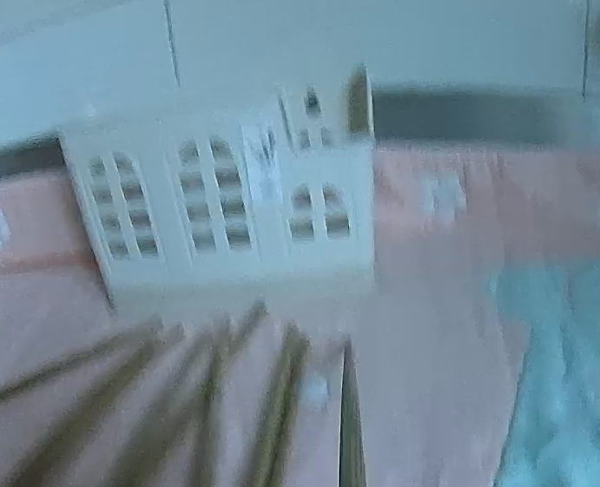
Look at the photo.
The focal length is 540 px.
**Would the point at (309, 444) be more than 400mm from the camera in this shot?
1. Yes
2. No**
2. No

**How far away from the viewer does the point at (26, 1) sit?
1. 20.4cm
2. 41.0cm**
2. 41.0cm

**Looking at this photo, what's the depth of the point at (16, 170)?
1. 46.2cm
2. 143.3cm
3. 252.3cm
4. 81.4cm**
1. 46.2cm

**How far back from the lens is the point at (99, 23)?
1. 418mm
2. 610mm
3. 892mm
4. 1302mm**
1. 418mm

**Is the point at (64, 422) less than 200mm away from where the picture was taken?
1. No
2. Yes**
1. No

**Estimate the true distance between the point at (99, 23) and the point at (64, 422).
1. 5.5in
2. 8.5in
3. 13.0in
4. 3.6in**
3. 13.0in

